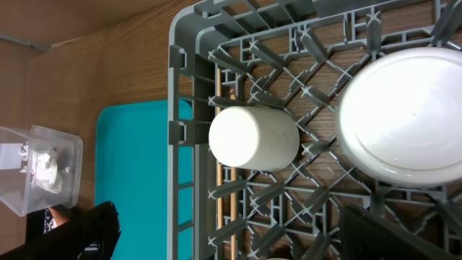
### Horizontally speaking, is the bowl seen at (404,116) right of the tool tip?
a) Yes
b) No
a

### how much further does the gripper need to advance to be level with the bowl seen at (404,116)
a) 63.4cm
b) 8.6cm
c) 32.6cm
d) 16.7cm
b

